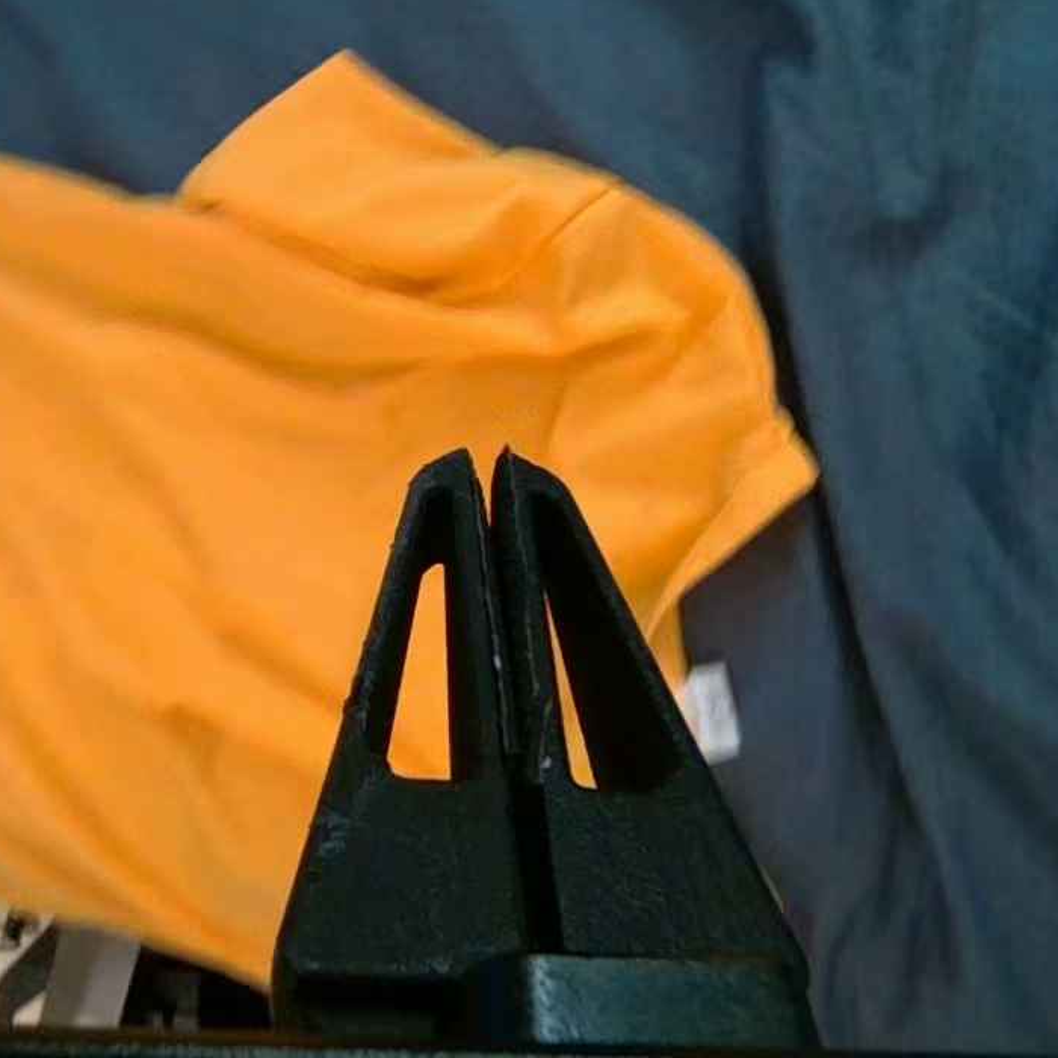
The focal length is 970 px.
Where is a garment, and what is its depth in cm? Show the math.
Position in the image: (34, 467)
Endpoints: (141, 196), (205, 957)
Apparent span = sqrt((205 - 141)^2 + (957 - 196)^2) = 764 px
Real span ≈ 28.9 cm
Depth = focal length * real span / apparent span = 970 * 28.9 / 764 = 36.7 cm
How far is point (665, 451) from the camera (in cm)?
30.0
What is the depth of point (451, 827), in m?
0.078
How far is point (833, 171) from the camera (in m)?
0.300
